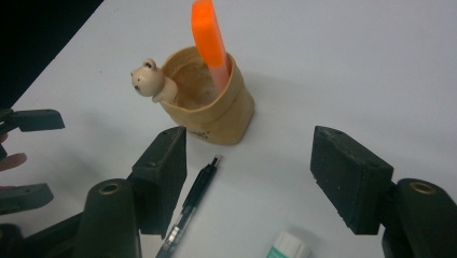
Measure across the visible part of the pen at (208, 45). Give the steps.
Physical size ≈ 1.8 cm
Edge pixels: (197, 48), (222, 42)
Size in the image = √((222 - 197)² + (48 - 42)²) = 26 px
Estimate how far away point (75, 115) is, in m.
0.35
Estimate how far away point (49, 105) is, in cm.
39.3
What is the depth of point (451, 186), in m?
0.17
